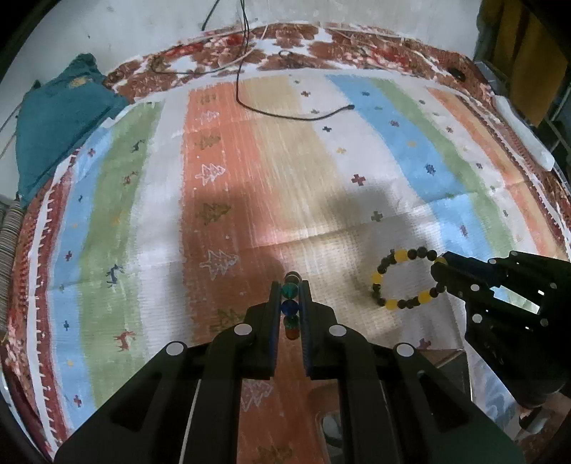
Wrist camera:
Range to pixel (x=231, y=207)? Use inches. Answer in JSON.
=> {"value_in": 10.0}
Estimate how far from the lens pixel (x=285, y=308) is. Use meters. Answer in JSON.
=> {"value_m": 0.114}
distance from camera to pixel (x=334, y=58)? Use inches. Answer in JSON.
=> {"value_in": 18.9}
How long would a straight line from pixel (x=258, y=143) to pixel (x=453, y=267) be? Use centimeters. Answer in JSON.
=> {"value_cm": 29.1}
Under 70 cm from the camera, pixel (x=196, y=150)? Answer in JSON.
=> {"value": true}
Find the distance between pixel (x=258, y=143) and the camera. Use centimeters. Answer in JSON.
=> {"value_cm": 30.4}
